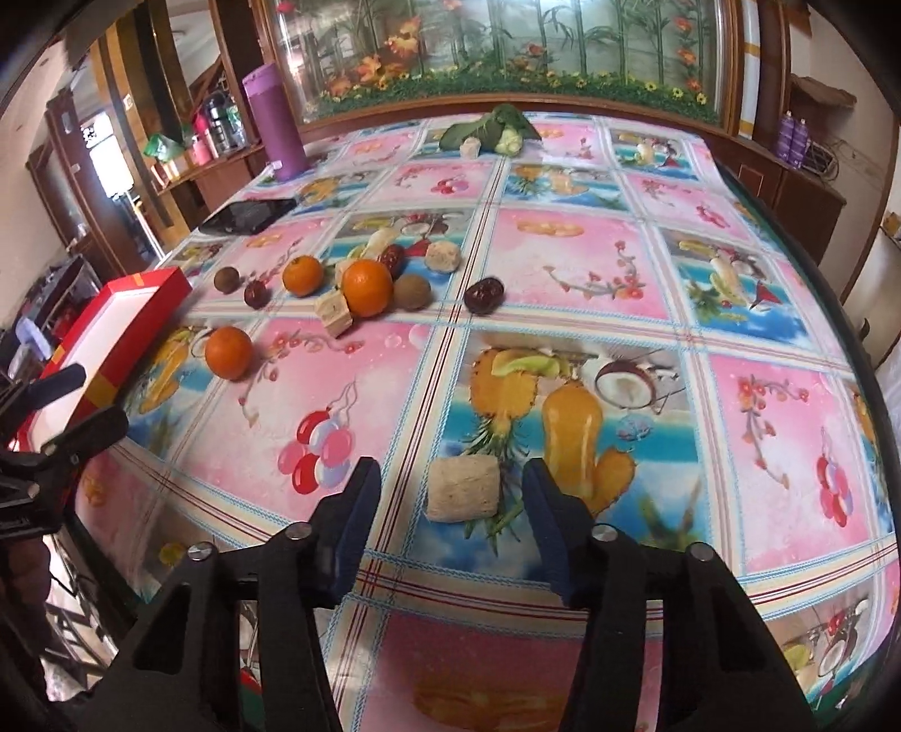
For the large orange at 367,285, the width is 29 mm.
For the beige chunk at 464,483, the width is 26 mm.
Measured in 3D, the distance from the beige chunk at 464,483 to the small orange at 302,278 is 184 mm.
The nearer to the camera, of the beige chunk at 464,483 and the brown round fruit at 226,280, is the beige chunk.
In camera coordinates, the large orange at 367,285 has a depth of 189 mm.
